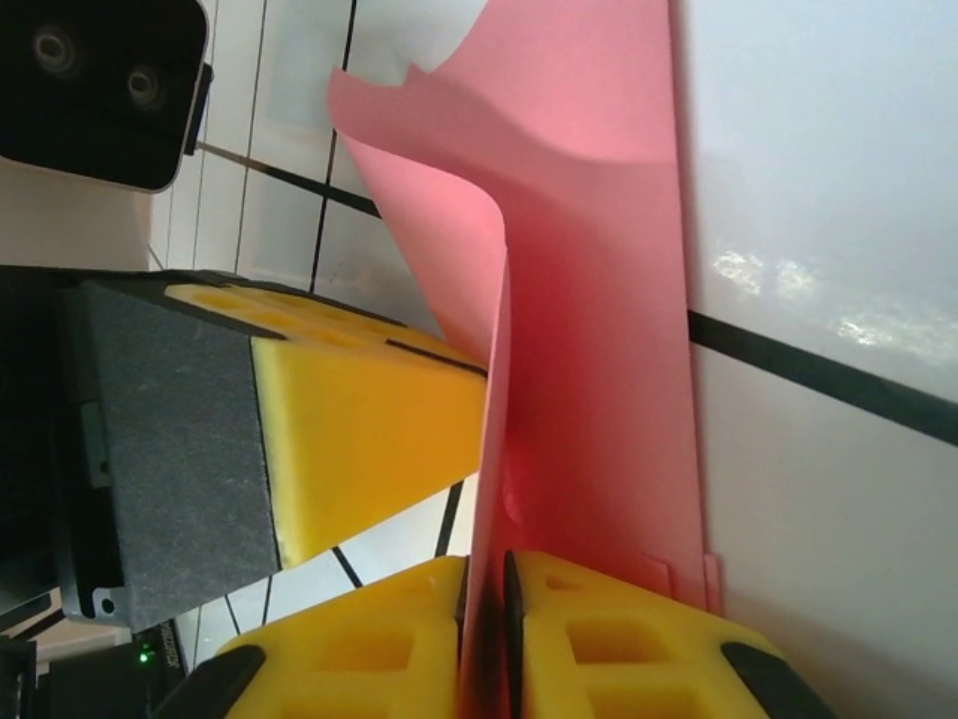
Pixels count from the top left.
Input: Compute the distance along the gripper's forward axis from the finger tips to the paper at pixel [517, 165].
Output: 0.046m.
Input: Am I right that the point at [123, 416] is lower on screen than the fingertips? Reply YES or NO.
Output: NO.
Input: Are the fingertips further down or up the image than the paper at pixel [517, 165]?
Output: Down.
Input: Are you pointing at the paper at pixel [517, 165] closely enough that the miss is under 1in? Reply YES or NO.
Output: NO.
